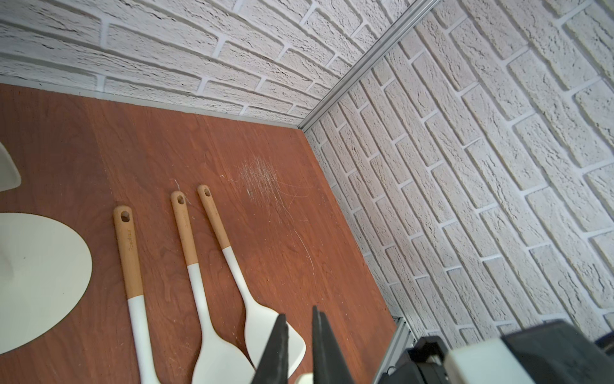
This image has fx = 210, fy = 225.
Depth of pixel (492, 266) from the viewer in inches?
About 21.2 inches
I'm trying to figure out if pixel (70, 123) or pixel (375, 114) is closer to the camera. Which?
Pixel (70, 123)
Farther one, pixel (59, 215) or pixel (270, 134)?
Pixel (270, 134)
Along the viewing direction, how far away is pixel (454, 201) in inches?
About 22.5 inches
